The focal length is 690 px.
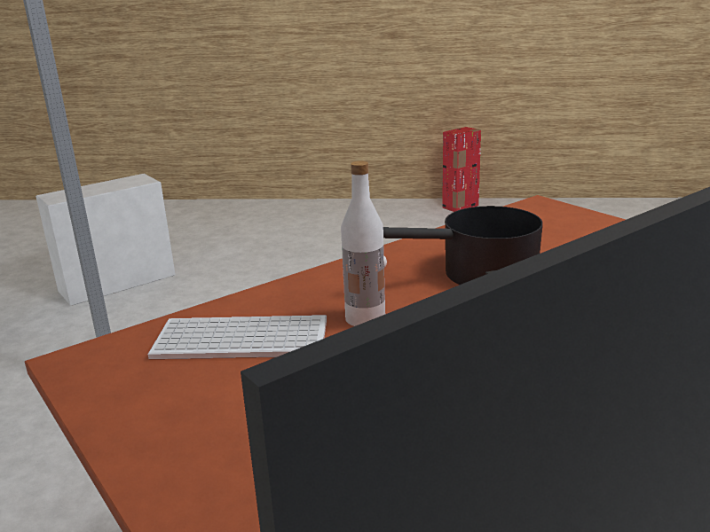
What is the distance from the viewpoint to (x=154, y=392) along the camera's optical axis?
1112 mm

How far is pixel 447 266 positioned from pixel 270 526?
1.101m

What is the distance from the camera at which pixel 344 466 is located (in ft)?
1.357

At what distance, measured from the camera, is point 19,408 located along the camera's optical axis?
231.0 cm

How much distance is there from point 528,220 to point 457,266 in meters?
0.202

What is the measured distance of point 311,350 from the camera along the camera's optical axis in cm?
38.8

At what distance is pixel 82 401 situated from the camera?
1.097 metres

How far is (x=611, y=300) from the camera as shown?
54.3 cm

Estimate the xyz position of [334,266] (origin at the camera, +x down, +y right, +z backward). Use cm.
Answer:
(0.1, -4.7, -154.9)

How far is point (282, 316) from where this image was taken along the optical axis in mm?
1298

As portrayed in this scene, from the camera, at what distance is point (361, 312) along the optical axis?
127.1 cm

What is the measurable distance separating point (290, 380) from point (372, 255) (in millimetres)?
868

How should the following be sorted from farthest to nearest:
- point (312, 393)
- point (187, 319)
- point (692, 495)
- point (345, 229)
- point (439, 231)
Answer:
1. point (439, 231)
2. point (187, 319)
3. point (345, 229)
4. point (692, 495)
5. point (312, 393)

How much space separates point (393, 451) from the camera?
43.7 centimetres

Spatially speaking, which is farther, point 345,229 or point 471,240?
point 471,240

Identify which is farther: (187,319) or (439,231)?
(439,231)

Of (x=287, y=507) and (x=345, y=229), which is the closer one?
(x=287, y=507)

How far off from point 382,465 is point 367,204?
0.812 m

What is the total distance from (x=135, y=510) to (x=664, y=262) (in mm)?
681

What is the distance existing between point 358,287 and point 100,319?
1376 millimetres

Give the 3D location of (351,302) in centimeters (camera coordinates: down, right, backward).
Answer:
(6.8, -0.7, -127.3)

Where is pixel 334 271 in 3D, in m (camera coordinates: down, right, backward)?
(0.013, -0.046, -1.522)

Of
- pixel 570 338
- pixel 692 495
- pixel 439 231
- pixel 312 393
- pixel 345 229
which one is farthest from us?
pixel 439 231
